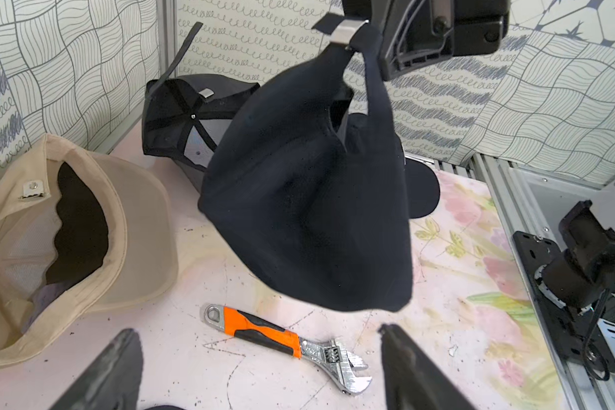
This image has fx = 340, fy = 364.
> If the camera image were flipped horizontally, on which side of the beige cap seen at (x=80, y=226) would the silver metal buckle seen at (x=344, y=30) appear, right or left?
left
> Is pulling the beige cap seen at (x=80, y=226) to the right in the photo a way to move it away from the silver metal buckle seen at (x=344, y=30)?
no
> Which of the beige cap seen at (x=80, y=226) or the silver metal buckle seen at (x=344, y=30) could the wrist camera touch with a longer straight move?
the beige cap
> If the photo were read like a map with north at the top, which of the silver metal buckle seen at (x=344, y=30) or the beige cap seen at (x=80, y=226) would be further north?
the silver metal buckle
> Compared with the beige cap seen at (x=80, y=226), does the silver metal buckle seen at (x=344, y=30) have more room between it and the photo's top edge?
no
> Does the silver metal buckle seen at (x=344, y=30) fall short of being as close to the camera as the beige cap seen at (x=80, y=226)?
no
